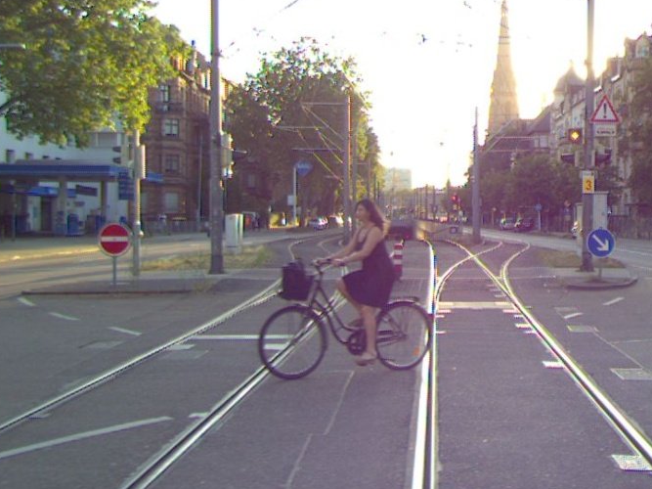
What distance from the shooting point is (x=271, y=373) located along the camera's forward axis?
9.31 m

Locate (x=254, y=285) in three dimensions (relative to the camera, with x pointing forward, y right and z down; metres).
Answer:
(19.97, -1.35, 0.78)

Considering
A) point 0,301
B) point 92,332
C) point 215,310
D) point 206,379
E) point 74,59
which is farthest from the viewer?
point 74,59

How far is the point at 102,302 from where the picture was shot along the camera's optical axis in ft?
55.7

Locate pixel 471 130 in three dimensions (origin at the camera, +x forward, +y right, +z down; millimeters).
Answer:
(54371, 8398, -6276)

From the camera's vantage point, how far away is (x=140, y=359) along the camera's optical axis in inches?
412

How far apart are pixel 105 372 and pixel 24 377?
26.3 inches

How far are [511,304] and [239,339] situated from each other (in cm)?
539

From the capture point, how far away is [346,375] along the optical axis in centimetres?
895

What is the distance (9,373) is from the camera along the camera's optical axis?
9.66 metres

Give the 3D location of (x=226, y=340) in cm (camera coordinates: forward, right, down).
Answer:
(1161, -110, 107)

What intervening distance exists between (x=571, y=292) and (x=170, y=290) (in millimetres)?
7610

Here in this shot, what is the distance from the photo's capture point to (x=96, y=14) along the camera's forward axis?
5290 cm

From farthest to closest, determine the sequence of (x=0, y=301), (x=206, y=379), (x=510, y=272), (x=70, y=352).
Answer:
(x=510, y=272) → (x=0, y=301) → (x=70, y=352) → (x=206, y=379)

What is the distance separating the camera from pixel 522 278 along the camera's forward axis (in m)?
20.6

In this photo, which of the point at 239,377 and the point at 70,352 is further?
the point at 70,352

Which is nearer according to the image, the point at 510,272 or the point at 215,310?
the point at 215,310

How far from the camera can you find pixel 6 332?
13119mm

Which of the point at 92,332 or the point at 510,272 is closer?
the point at 92,332

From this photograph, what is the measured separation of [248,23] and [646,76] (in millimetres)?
48851

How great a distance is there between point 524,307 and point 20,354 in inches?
289

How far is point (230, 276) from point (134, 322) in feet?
27.9

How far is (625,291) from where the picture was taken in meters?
17.2
